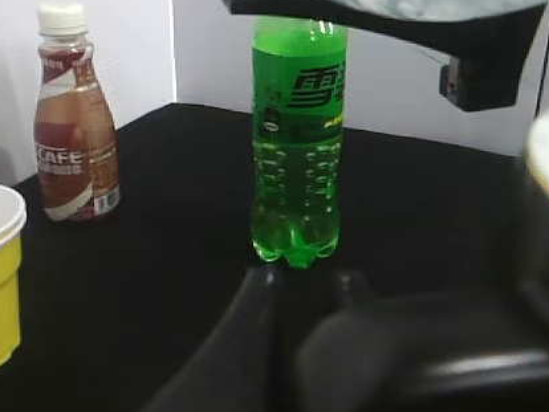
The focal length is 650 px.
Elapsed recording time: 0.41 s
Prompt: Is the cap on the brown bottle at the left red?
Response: No, the cap is white.

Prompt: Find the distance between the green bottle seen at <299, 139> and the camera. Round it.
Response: From where the picture was taken, the green bottle seen at <299, 139> is about 0.42 metres away.

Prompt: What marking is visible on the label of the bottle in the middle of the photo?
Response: The label bears large, dark Chinese characters.

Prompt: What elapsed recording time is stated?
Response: The stated elapsed recording time is 0.41 s.

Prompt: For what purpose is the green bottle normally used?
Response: Holding a beverage.

